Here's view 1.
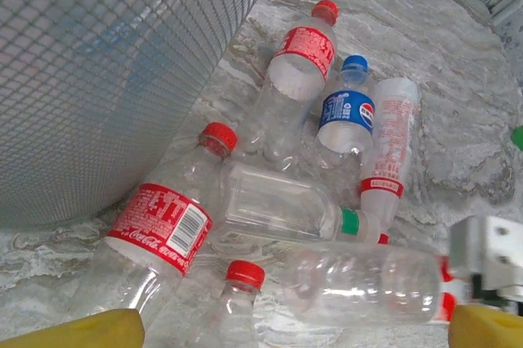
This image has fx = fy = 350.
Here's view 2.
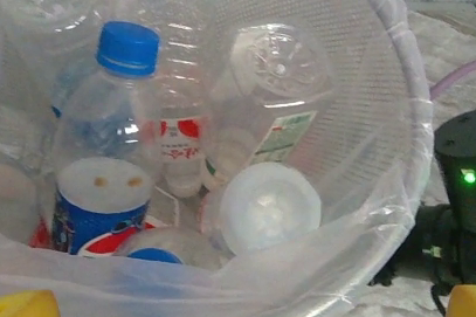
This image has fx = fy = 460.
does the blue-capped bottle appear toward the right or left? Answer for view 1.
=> Right.
